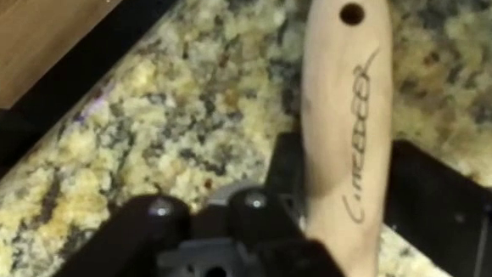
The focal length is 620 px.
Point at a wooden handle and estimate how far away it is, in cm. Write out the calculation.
Pixel: (349, 26)
Opposite edges: (302, 131), (391, 132)
Size in pixels = sqrt((391 - 302)^2 + (132 - 131)^2) = 89 px
Real size ≈ 2.2 cm
Distance = focal length * real size / size in pixels = 620 * 2.2 / 89 = 15.3 cm
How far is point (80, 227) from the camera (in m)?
0.180
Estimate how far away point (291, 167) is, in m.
0.158
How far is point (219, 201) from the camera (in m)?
0.133
